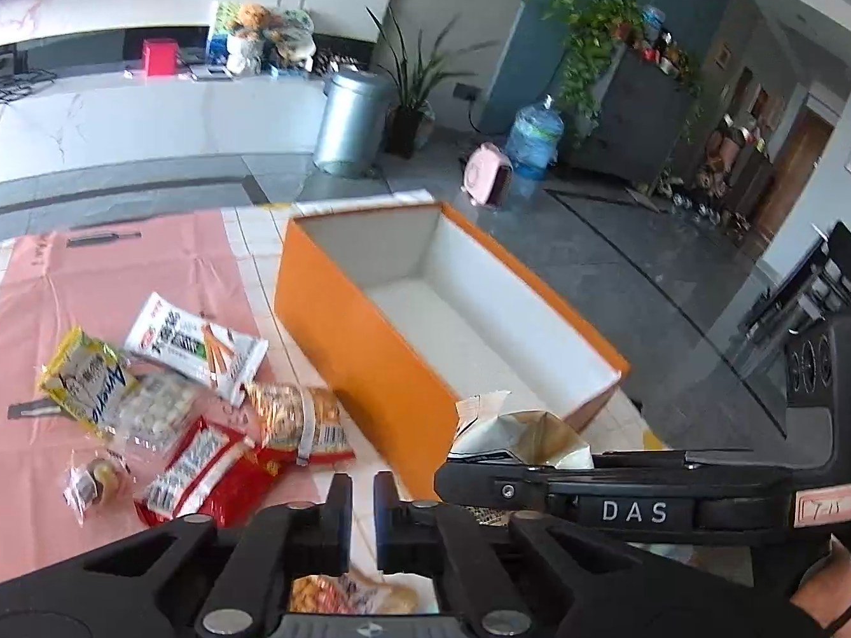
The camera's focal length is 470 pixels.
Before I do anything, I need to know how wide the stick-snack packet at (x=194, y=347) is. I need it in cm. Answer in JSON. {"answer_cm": 5.3}
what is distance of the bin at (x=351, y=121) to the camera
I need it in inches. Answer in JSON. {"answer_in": 61.4}
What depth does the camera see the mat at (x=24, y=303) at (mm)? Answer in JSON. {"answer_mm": 405}
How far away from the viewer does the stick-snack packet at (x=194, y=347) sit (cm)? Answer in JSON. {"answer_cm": 40.4}
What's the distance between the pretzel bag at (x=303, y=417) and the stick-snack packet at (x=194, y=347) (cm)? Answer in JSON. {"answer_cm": 13.0}
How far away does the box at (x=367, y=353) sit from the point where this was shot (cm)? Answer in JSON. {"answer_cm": 37.9}
